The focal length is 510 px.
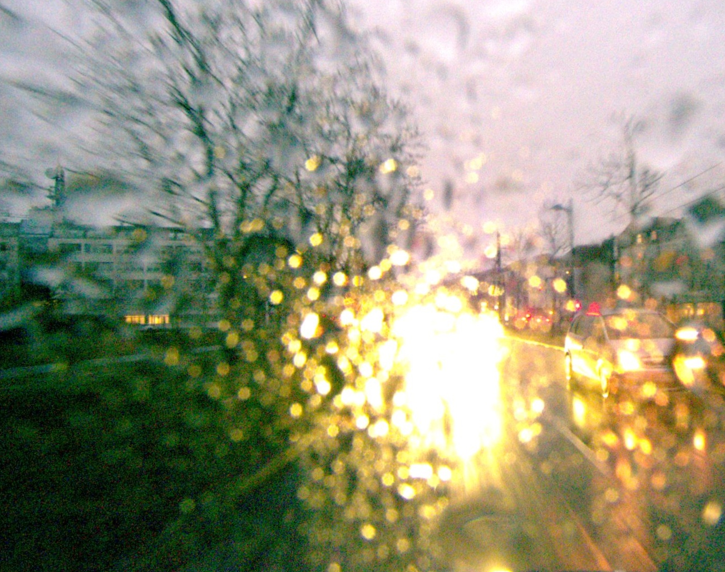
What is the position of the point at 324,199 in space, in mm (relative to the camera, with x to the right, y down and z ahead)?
(-700, -1879, 11577)

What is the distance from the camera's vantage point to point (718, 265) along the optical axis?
202 ft

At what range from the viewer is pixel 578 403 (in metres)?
8.48

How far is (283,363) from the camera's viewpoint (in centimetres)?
1810

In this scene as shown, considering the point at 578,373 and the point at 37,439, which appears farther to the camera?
the point at 578,373

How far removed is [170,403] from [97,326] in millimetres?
52876

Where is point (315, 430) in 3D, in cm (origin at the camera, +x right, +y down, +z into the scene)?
(-58, 202, 717)

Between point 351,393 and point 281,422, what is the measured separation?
95.1 inches

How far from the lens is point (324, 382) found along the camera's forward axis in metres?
12.1

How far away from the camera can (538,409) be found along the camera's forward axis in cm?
818

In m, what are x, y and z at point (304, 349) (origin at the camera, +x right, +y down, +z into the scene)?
(-2.57, 3.15, 25.35)

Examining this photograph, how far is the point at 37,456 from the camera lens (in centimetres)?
654

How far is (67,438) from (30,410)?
327 cm

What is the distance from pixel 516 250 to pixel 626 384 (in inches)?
1082

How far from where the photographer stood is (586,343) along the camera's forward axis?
9.22 metres

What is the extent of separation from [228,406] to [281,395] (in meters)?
1.07

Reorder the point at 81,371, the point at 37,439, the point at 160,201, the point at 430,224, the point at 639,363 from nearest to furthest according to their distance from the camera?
the point at 37,439 < the point at 639,363 < the point at 160,201 < the point at 81,371 < the point at 430,224

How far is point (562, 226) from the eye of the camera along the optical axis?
2563 centimetres

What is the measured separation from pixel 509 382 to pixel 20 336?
4280 cm

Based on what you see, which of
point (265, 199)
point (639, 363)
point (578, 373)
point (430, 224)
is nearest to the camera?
point (639, 363)

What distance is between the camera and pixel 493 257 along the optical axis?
4541 centimetres

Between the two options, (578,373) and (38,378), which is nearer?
(578,373)

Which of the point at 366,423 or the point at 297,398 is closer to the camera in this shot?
the point at 366,423
